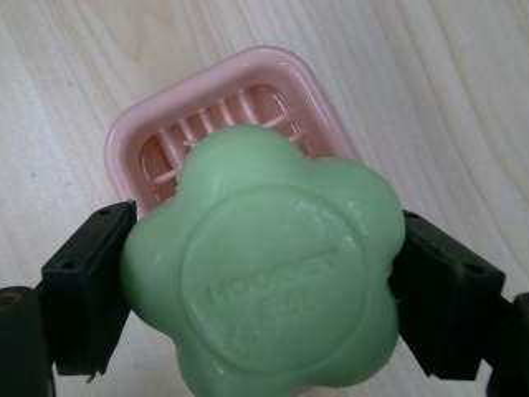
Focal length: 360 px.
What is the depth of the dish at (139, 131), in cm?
13.3
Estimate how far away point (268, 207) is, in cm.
6.7
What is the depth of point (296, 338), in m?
0.07
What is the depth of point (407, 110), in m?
0.16
